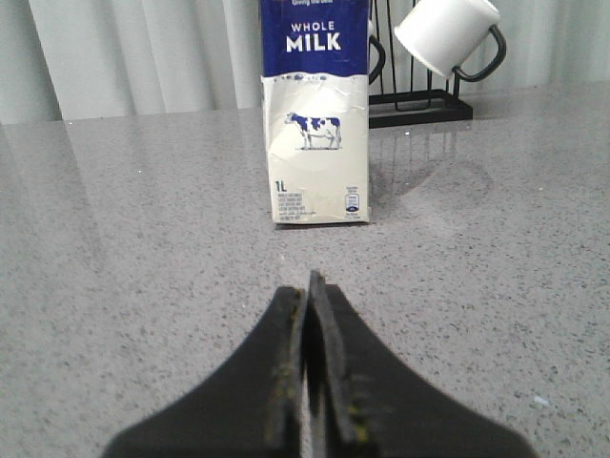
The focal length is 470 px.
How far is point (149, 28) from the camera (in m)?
0.71
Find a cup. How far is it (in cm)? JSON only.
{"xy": [441, 32], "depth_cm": 52.2}
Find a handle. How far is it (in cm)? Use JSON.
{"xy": [494, 31], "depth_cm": 53.2}
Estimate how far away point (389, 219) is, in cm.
36.5
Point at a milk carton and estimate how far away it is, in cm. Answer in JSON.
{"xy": [315, 78], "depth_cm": 31.5}
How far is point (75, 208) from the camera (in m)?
0.44
